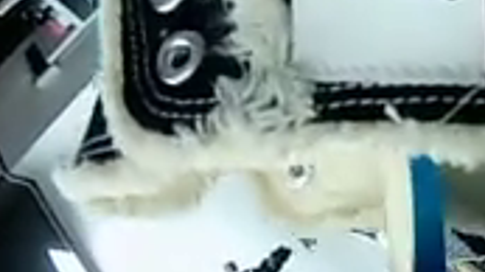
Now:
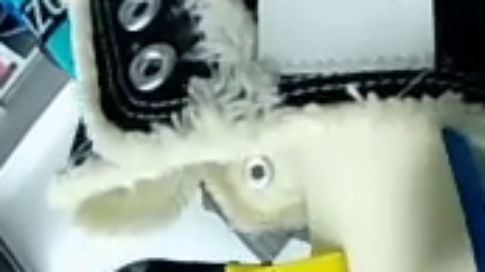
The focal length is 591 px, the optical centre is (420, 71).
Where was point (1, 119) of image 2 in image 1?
[54, 77]
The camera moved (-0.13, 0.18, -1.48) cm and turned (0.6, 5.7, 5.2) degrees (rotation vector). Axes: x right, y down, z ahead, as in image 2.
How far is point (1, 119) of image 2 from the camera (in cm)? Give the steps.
Match in image 1: (54, 77)
Lens distortion: too large to triangulate
Depth ≈ 319.2 cm
